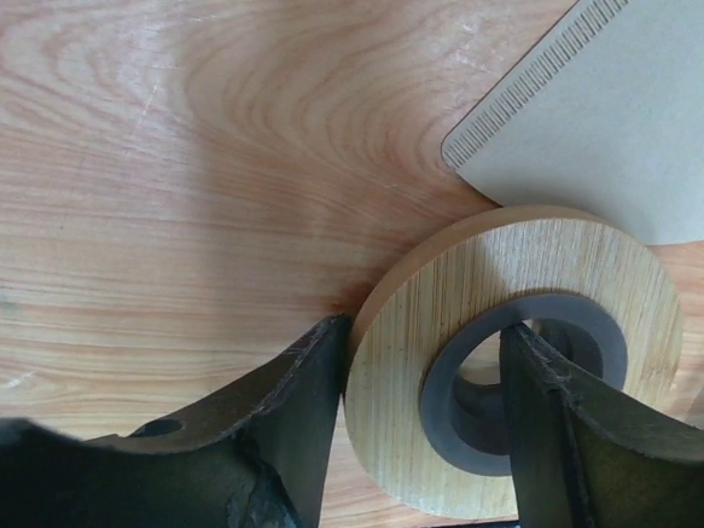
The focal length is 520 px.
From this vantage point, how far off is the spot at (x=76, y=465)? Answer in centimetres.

Approximately 4.1 centimetres.

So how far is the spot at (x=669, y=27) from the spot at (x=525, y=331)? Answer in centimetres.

About 8.2 centimetres.

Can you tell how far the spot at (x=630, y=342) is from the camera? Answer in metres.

That's 0.139 metres.

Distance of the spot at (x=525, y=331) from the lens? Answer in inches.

Its depth is about 4.8 inches.

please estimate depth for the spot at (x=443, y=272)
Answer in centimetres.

It's about 12.5 centimetres away.

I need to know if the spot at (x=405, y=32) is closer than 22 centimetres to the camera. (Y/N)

Y

